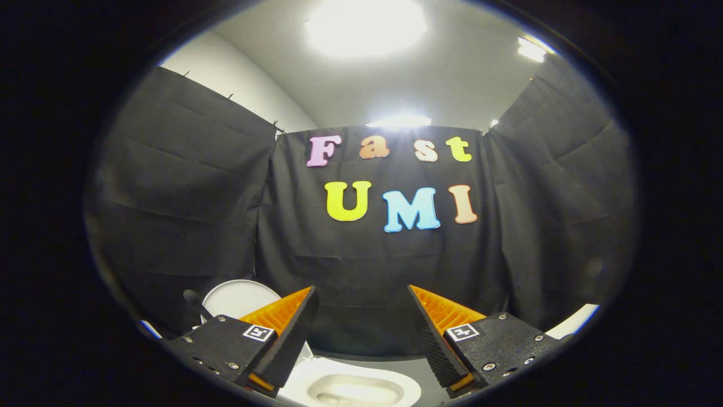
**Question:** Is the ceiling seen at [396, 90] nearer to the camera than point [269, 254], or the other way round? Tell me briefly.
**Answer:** Going with point [269, 254].

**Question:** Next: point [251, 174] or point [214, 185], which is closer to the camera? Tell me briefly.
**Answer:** Closer: point [214, 185]

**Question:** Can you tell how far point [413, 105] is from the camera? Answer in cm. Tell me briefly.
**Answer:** Roughly 281.1 centimetres.

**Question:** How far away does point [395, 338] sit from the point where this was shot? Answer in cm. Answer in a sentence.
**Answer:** The depth is 89.0 centimetres.

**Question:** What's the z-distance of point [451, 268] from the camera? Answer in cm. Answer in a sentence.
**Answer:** Point [451, 268] sits about 102.4 centimetres away.

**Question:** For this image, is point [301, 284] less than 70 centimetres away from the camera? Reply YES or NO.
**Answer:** NO

